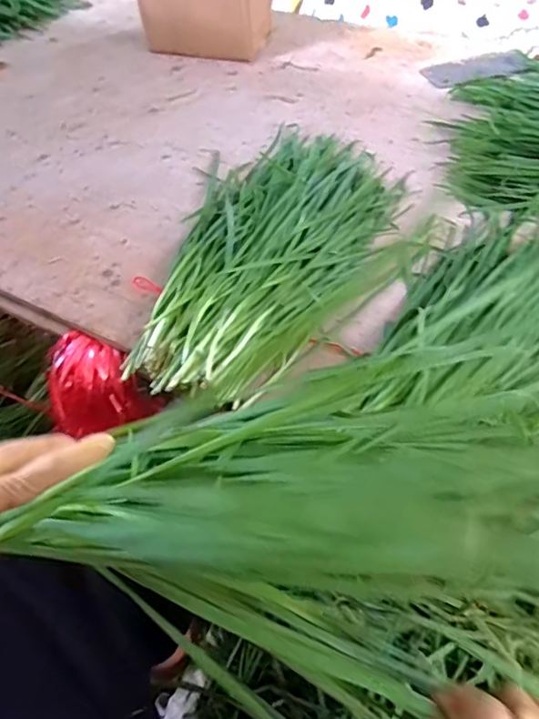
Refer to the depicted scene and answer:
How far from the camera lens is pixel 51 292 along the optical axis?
647mm

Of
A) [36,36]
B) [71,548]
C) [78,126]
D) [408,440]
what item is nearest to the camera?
[71,548]

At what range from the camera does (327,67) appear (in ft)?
3.214

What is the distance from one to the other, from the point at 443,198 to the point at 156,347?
430 mm

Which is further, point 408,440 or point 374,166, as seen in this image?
point 374,166

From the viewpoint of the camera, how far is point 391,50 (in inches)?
39.36

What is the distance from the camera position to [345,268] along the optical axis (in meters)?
0.617

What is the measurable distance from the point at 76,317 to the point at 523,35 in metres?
1.307

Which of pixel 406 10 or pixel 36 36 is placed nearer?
pixel 36 36

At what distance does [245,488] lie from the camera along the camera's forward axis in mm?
314

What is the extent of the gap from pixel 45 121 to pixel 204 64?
317 millimetres

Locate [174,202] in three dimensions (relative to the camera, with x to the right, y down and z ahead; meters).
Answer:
(-0.133, -0.219, 0.749)

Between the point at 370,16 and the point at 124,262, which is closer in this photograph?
the point at 124,262

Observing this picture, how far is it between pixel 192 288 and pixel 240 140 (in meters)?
0.374

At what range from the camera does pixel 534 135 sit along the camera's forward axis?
712 mm

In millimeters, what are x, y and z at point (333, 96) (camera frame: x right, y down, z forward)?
(110, -451, 919)

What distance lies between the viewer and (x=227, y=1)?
37.07 inches

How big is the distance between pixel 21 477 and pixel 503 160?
2.278 feet

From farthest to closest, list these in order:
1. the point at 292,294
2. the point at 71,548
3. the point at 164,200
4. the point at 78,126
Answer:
1. the point at 78,126
2. the point at 164,200
3. the point at 292,294
4. the point at 71,548

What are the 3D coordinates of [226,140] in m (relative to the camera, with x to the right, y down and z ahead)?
(-0.068, -0.343, 0.840)

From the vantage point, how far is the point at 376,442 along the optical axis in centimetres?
33.7

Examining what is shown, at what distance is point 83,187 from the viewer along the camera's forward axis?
0.783 m

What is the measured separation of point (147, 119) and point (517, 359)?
28.59 inches
